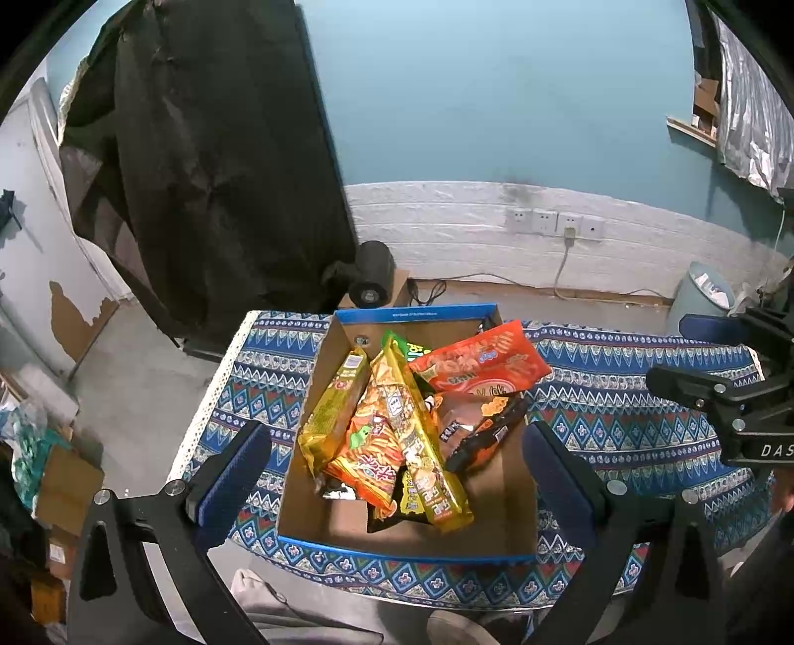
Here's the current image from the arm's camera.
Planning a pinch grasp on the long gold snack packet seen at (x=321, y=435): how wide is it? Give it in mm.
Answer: 41 mm wide.
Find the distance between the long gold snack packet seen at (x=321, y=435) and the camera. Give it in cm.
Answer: Approximately 28.8 cm.
